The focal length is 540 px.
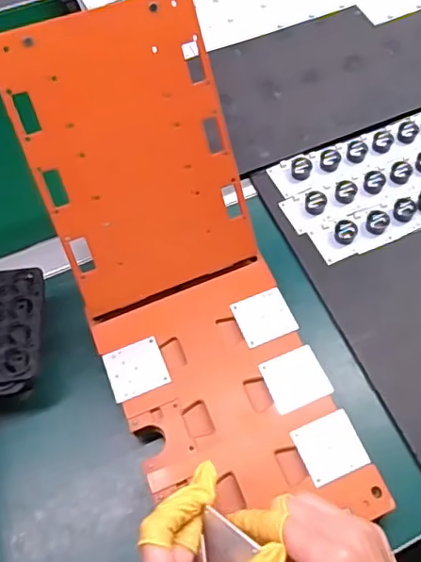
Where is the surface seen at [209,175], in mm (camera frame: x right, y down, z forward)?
(-1, -90, 461)

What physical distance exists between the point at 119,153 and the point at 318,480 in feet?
0.98

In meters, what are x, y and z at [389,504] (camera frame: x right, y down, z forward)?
(0.133, 0.165, 0.412)

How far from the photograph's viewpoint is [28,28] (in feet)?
1.25

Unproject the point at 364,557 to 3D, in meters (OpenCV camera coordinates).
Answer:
(0.087, 0.157, 0.318)

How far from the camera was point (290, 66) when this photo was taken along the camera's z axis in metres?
0.64

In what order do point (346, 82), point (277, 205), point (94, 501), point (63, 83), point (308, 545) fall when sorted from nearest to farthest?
point (308, 545) → point (63, 83) → point (94, 501) → point (277, 205) → point (346, 82)

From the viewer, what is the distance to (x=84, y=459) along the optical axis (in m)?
0.47

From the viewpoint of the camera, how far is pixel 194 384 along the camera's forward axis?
1.504ft

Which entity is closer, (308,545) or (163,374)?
(308,545)

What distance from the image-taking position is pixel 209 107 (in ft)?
1.45

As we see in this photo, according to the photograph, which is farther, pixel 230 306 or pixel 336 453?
pixel 230 306

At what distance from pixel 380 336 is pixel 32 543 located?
336 millimetres

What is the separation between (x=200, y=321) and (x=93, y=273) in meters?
0.10

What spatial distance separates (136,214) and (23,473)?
233 mm

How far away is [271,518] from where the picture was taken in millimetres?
344

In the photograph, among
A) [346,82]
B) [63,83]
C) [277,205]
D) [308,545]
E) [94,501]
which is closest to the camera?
[308,545]

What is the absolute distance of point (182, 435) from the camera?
1.445 ft

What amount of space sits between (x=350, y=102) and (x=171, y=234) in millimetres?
300

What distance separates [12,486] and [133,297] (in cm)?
18.0

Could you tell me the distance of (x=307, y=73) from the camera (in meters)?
0.64

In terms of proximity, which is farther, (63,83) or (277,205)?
(277,205)

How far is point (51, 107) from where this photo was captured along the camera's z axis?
1.330 ft
